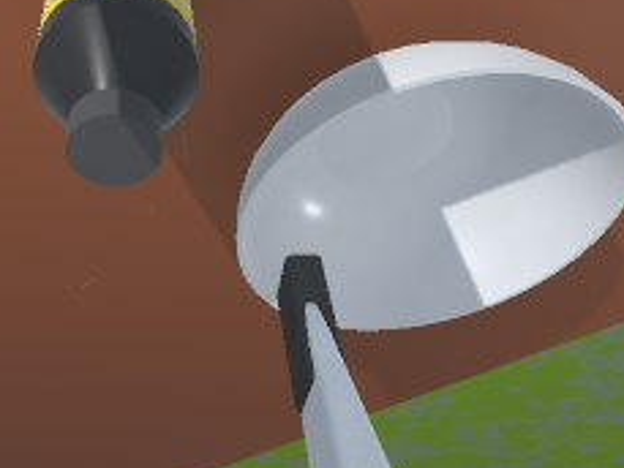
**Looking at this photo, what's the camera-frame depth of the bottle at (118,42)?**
The bottle at (118,42) sits about 17.4 centimeters away.

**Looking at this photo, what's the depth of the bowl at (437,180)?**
The bowl at (437,180) sits about 40.2 centimeters away.

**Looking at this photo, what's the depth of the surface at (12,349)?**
The surface at (12,349) sits about 47.3 centimeters away.

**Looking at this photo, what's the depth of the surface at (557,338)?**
The surface at (557,338) sits about 61.6 centimeters away.

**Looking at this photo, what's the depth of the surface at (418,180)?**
The surface at (418,180) sits about 40.1 centimeters away.

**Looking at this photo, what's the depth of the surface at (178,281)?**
The surface at (178,281) sits about 44.4 centimeters away.

